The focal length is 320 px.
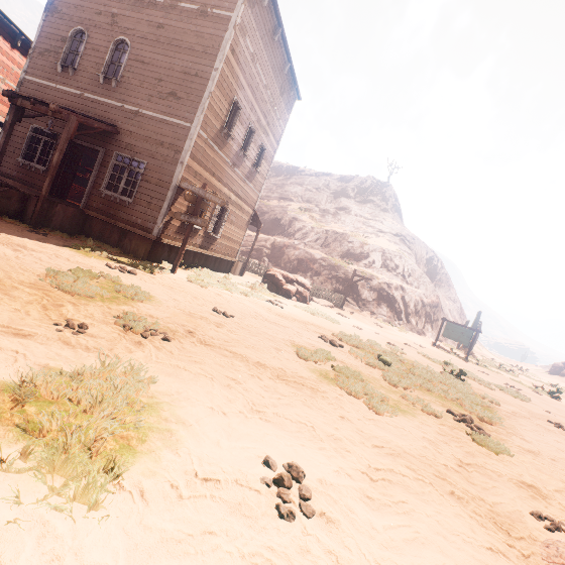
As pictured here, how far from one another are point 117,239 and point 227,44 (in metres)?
7.74

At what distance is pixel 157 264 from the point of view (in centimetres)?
1069

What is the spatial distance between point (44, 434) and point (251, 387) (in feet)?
8.10

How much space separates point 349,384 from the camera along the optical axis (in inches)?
232

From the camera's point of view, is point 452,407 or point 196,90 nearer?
point 452,407

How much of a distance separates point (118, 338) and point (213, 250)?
1163 cm

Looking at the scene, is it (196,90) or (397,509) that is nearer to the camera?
(397,509)

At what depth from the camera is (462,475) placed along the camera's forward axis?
4187 mm

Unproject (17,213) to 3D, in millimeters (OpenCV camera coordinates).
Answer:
(-8143, -2140, 9842)

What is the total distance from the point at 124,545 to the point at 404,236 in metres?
44.6

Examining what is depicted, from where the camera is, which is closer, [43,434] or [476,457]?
[43,434]

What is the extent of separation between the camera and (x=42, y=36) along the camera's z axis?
40.4 feet

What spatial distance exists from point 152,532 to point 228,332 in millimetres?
4914

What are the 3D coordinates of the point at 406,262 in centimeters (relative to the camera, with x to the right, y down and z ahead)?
(1243, -203, 3242)

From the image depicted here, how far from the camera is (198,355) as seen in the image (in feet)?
16.0

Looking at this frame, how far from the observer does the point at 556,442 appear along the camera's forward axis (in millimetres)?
8050

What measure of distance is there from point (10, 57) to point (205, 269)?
40.5ft

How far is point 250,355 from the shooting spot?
5751 millimetres

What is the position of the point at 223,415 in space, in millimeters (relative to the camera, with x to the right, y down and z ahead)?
(-624, 1398, 3464)

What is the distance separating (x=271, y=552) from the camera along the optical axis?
2.06 m

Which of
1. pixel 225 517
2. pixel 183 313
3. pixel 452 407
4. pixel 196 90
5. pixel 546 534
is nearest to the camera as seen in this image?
pixel 225 517

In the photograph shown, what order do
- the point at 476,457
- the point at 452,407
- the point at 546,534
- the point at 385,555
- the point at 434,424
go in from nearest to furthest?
1. the point at 385,555
2. the point at 546,534
3. the point at 476,457
4. the point at 434,424
5. the point at 452,407

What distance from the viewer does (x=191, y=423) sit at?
306cm
